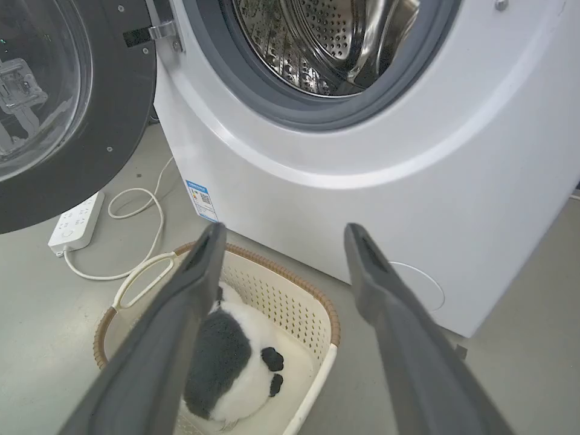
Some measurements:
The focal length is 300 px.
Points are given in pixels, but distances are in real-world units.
Measured point to point, the spot at pixel (x=553, y=269) and the spot at pixel (x=417, y=119) are 50cm apart.
Measured point to point, the spot at pixel (x=558, y=95) and the spot at pixel (x=45, y=170) are 58cm apart.
Measured point to point, the spot at pixel (x=0, y=417) and the spot at pixel (x=413, y=324) are 71cm apart.
As far as I can tell, the spot at pixel (x=251, y=78) is 43cm from the camera.
The spot at pixel (x=558, y=95) sits 23cm from the camera.
Relative to the camera, the spot at pixel (x=417, y=119) sits at a depth of 32cm.
